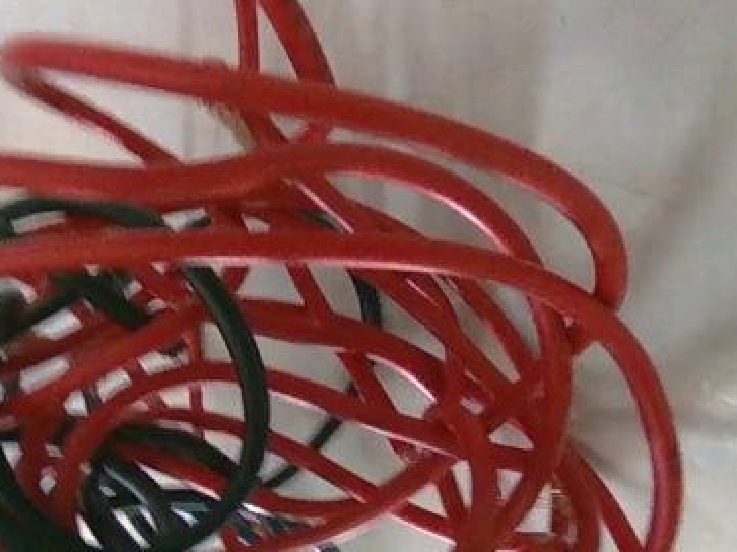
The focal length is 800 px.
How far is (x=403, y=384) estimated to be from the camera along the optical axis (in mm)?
137

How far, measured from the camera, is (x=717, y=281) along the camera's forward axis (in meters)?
0.10

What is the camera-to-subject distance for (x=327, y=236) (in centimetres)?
8.7

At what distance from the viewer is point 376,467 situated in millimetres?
150

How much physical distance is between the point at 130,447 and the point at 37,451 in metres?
0.02

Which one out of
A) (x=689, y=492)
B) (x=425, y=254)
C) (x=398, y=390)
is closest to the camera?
(x=425, y=254)

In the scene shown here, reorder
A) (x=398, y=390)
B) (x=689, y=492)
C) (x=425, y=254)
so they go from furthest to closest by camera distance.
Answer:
(x=398, y=390) → (x=689, y=492) → (x=425, y=254)

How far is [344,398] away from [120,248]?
0.04 metres

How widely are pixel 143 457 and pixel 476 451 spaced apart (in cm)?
5.0

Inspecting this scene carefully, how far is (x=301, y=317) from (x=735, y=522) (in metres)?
0.06

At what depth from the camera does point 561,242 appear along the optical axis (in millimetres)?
109

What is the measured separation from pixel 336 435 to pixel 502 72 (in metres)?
0.08

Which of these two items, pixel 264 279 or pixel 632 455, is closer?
pixel 632 455

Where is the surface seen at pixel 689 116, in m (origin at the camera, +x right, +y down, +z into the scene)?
(0.036, -0.018, 0.093)

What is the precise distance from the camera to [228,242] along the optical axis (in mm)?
86

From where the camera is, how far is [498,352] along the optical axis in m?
0.12

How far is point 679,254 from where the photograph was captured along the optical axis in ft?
0.33

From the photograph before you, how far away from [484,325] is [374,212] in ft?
0.08

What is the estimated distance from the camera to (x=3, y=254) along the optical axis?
0.09 m

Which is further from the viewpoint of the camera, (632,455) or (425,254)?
(632,455)

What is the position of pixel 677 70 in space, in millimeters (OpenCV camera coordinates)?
(34, -23, 92)

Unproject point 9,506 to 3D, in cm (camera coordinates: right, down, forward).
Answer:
(-4.3, 2.7, 9.0)
